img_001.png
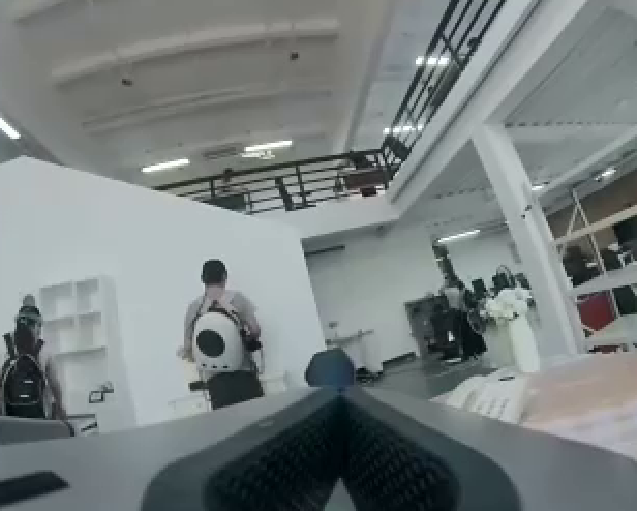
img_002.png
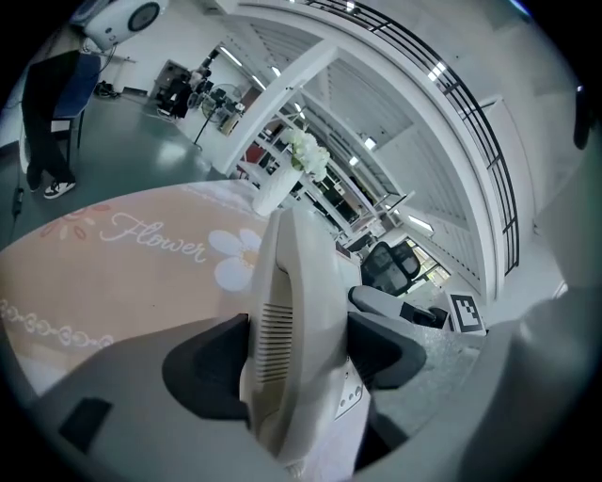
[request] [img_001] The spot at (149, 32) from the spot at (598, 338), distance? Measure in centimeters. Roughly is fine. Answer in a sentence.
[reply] The distance of the spot at (149, 32) from the spot at (598, 338) is about 690 centimeters.
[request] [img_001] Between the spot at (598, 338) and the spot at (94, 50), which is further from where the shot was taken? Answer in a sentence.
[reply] Of the spot at (94, 50) and the spot at (598, 338), the one with the larger depth is the spot at (94, 50).
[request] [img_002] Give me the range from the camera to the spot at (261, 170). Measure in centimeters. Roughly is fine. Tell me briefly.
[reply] The spot at (261, 170) is at a depth of 218 centimeters.
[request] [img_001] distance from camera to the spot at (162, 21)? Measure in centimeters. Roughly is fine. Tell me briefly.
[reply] The camera depth at the spot at (162, 21) is 399 centimeters.
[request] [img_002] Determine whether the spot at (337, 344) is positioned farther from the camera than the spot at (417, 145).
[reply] No.
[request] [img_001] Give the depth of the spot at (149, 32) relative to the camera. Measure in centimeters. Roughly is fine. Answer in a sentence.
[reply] The spot at (149, 32) lies at roughly 409 centimeters from the camera.
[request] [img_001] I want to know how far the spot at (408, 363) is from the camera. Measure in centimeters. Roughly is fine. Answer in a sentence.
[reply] The camera is separated from the spot at (408, 363) by 516 centimeters.
